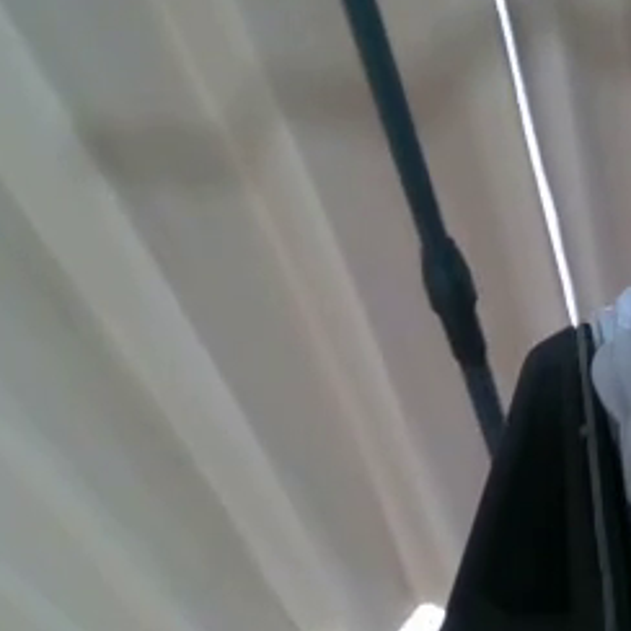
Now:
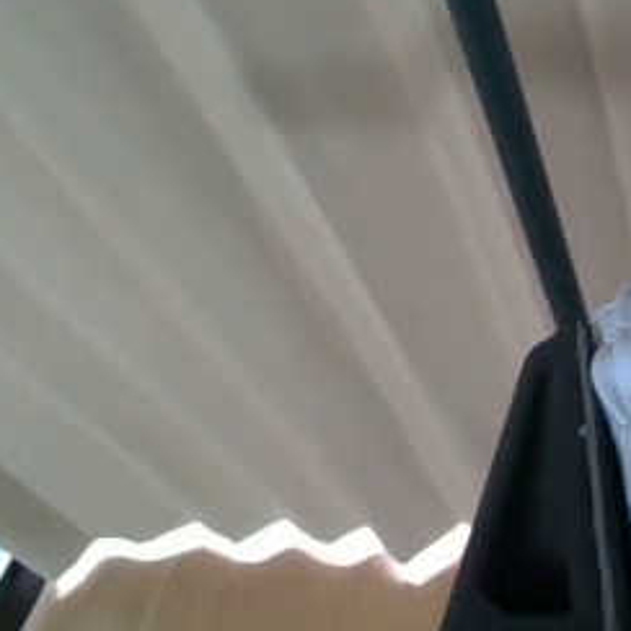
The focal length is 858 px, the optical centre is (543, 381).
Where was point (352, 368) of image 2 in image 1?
[188, 460]
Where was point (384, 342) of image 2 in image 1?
[223, 417]
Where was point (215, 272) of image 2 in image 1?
[39, 368]
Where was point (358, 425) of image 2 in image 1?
[196, 528]
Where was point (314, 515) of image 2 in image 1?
out of view
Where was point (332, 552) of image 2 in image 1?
out of view
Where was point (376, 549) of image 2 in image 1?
out of view
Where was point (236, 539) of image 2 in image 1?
out of view
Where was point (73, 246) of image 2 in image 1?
out of view
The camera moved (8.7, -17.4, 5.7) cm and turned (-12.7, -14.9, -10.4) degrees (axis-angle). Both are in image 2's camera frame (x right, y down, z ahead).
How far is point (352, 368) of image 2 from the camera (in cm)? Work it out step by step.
In image 1: (188, 460)
Lens distortion: small
With the camera's turn undone = (188, 460) rotated by (12.7, 14.9, 10.4) degrees = (435, 228)
Shift in y = 228 - 368 = -140 px
Pixels from centre = 228 - 381 = -153 px
Depth = (focal length * move down - pixels from centre * move ahead) / shift = (858 * (-17.4) - (-153) * 5.7) / (-140) = (-14929.2 - (-872.1)) / (-140) = -14057.1 / (-140) = 100.4 cm
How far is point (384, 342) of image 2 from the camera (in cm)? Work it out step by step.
In image 1: (223, 417)
Lens distortion: small
With the camera's turn undone = (223, 417) rotated by (12.7, 14.9, 10.4) degrees = (471, 192)
Shift in y = 192 - 342 = -150 px
Pixels from centre = 192 - 381 = -189 px
Depth = (focal length * move down - pixels from centre * move ahead) / shift = (858 * (-17.4) - (-189) * 5.7) / (-150) = (-14929.2 - (-1077.3)) / (-150) = -13851.9 / (-150) = 92.3 cm
